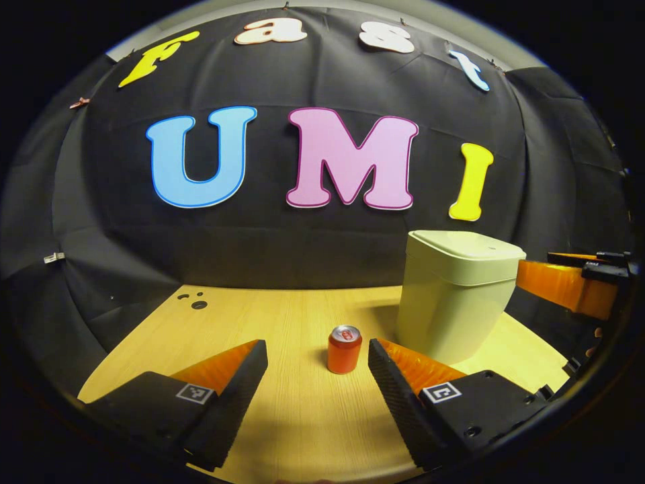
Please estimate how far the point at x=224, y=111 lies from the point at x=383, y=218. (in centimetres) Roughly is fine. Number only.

56

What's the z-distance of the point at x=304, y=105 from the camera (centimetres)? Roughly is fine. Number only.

46

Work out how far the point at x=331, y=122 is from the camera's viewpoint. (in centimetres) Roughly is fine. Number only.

48

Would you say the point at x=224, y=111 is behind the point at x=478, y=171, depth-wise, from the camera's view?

No.

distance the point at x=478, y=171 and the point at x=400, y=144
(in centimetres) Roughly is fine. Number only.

30

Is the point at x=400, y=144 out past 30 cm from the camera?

Yes.

